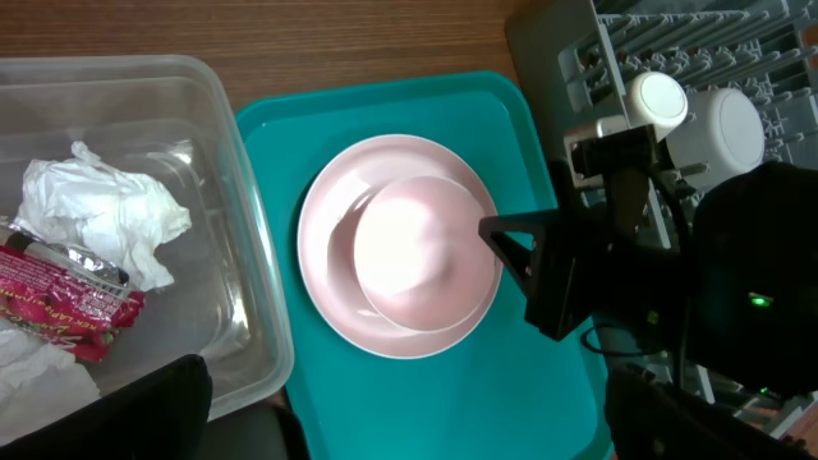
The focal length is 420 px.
How far apart are the jaw tips and the pale pink plate near 424,257? Round it.
Approx. 27cm
How far left or right of the fingertips is the red wrapper near 60,304? Round it.
Left: 19cm
In gripper-forward terms, how far away is the red wrapper near 60,304 from the tips? Round it.
Approx. 12cm
